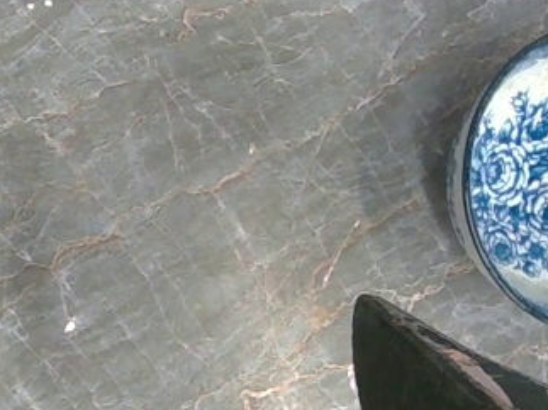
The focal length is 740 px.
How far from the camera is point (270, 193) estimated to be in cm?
31.7

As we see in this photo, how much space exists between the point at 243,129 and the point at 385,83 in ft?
0.222

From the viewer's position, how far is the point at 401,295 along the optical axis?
0.333m

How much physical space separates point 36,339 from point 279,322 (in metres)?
0.102

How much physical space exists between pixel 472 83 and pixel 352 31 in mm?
61

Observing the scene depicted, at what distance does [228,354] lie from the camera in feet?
1.013

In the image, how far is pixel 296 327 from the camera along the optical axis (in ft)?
1.044

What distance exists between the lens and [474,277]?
13.56 inches

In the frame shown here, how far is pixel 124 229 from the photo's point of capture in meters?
0.297

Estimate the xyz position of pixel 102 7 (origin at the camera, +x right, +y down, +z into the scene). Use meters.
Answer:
(-0.071, -0.082, 0.297)

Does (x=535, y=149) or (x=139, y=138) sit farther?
(x=535, y=149)

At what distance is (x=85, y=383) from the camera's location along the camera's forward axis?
29.0 cm

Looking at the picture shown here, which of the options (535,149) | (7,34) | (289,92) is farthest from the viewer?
(535,149)

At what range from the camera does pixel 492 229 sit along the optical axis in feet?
1.093

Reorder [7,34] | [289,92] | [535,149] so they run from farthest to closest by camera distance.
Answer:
1. [535,149]
2. [289,92]
3. [7,34]

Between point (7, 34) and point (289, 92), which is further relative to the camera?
point (289, 92)

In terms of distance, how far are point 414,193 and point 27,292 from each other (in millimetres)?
172

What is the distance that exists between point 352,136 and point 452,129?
0.155 ft

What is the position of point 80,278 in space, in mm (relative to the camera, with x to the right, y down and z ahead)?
(-79, 30, 291)

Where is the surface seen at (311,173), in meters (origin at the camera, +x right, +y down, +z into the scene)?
(0.015, -0.013, 0.322)

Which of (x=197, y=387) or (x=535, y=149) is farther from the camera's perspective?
(x=535, y=149)

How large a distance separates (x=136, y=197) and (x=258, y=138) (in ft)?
0.191

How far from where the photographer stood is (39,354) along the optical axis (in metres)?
0.285
